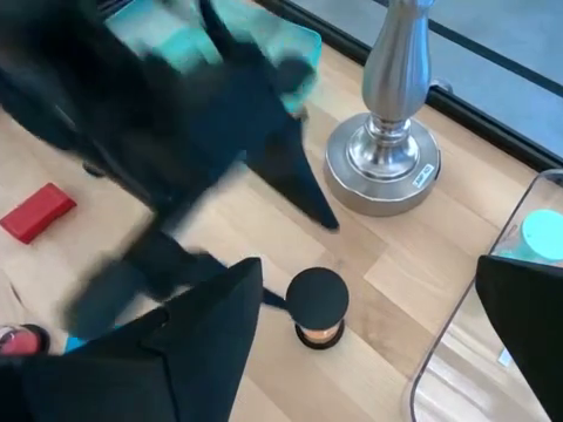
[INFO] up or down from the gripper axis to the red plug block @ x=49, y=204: down
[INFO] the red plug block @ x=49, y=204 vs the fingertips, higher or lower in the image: higher
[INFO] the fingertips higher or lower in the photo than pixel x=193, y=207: lower
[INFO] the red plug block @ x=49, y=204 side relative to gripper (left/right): left
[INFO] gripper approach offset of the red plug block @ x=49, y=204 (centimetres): 28.4
